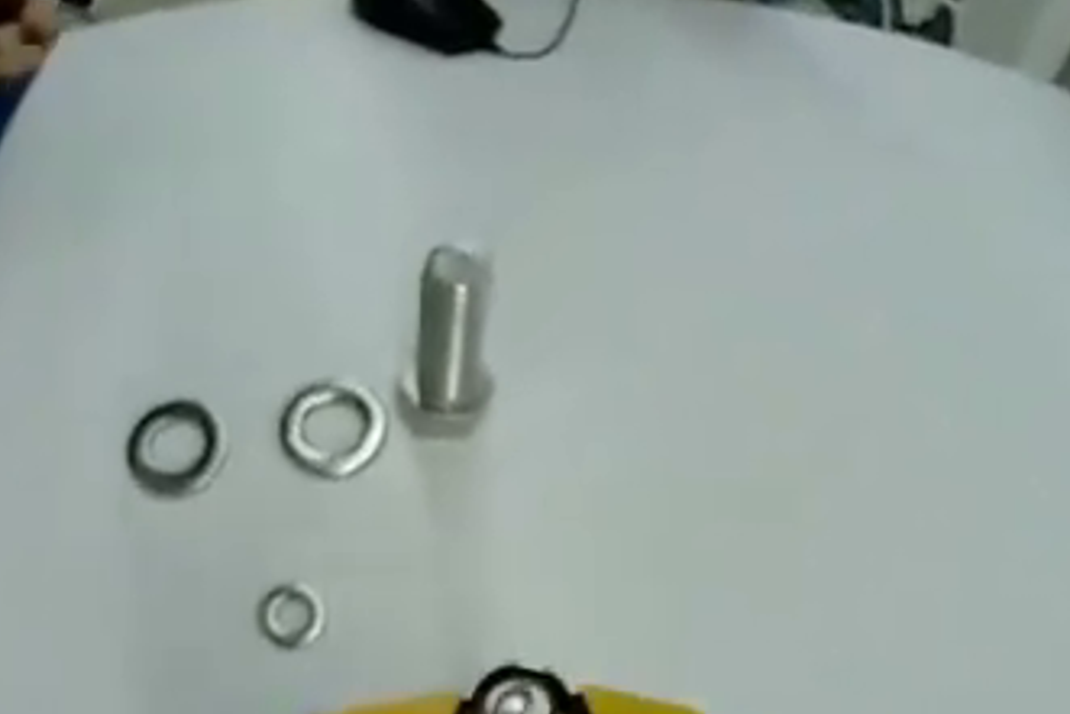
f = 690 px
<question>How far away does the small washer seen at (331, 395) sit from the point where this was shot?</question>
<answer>Estimated at 23.3 cm.</answer>
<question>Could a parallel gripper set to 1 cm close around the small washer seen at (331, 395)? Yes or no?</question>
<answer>no</answer>
